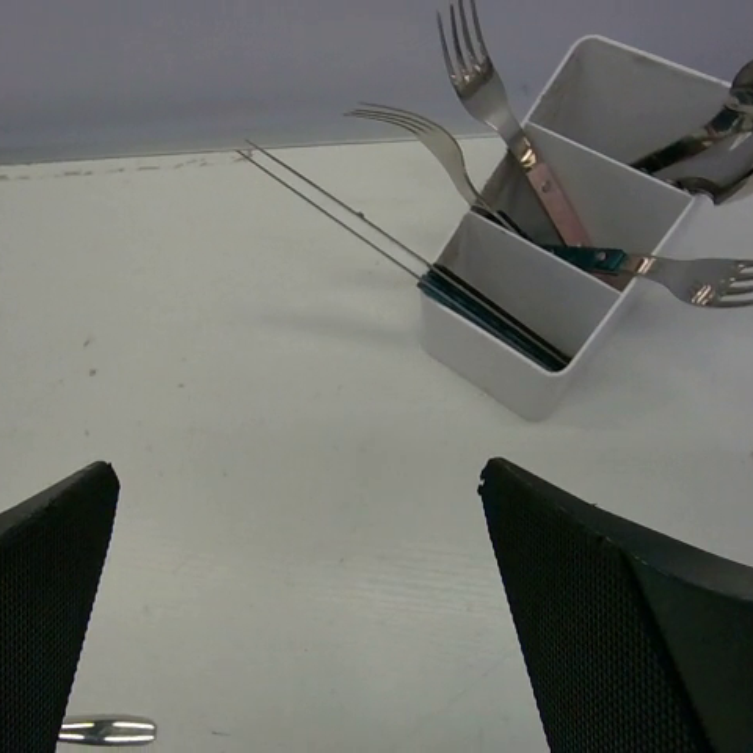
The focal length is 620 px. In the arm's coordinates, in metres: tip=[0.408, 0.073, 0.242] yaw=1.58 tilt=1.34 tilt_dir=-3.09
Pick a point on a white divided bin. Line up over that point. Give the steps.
White divided bin: at (615, 102)
Going straight down, the gripper lands at: (382, 591)
Gap right in the picture ~ 0.149 m
Gap up in the picture ~ 0.234 m
Picture right, in the arm's axes = (cos(yaw), sin(yaw)) = (cos(1.58), sin(1.58)) = (-0.009, 1.000)
Picture up, in the arm's axes = (-sin(yaw), cos(yaw)) = (-1.000, -0.009)
Move = gap right * picture right + gap up * picture up = 0.149 * (-0.009, 1.000) + 0.234 * (-1.000, -0.009) = (-0.235, 0.147) m
New position = tip + move = (0.408, 0.073) + (-0.235, 0.147) = (0.173, 0.220) m
Length of the move = sqrt((-0.235)**2 + 0.147**2) = 0.277 m
Lined up already (within 0.02 m)? 0.277 >= 0.02, so no
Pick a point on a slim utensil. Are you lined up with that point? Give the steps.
Slim utensil: at (472, 74)
Going straight down, the gripper lands at: (382, 591)
Gap right in the picture ~ 0.071 m
Gap up in the picture ~ 0.226 m
Picture right, in the arm's axes = (cos(yaw), sin(yaw)) = (cos(1.58), sin(1.58)) = (-0.009, 1.000)
Picture up, in the arm's axes = (-sin(yaw), cos(yaw)) = (-1.000, -0.009)
Move = gap right * picture right + gap up * picture up = 0.071 * (-0.009, 1.000) + 0.226 * (-1.000, -0.009) = (-0.227, 0.069) m
New position = tip + move = (0.408, 0.073) + (-0.227, 0.069) = (0.181, 0.142) m
Length of the move = sqrt((-0.227)**2 + 0.069**2) = 0.237 m
Lined up (within 0.02 m)? 0.237 >= 0.02, so no
